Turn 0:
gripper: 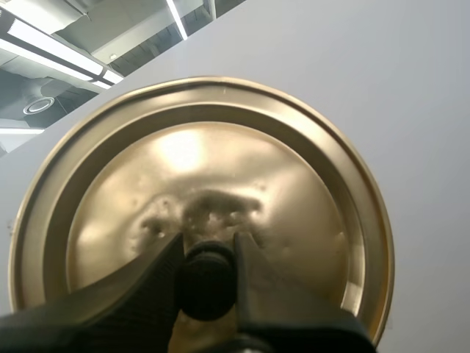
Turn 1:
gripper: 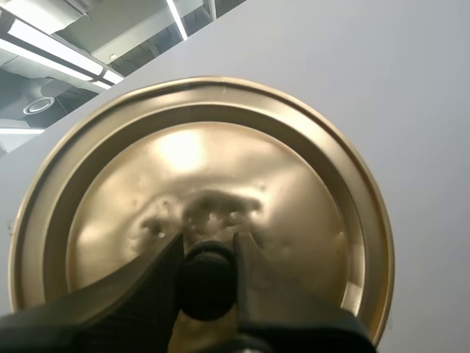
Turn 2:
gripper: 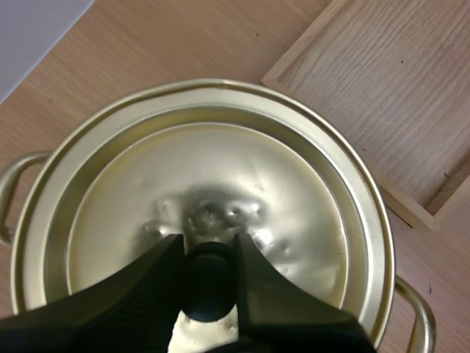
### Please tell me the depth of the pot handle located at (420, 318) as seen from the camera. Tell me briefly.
Roughly 12.7 cm from the viewpoint.

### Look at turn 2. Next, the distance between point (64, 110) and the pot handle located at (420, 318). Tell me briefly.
approx 26.6 cm

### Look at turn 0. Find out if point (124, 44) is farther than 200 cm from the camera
no

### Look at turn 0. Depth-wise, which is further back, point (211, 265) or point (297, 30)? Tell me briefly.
Point (297, 30) sits farther back.

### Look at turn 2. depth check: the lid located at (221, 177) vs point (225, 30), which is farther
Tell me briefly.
Point (225, 30) is deeper.

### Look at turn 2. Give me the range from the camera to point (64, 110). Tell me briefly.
Around 22.3 cm.

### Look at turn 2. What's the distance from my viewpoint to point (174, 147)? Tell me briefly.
I'd say 14.1 cm.

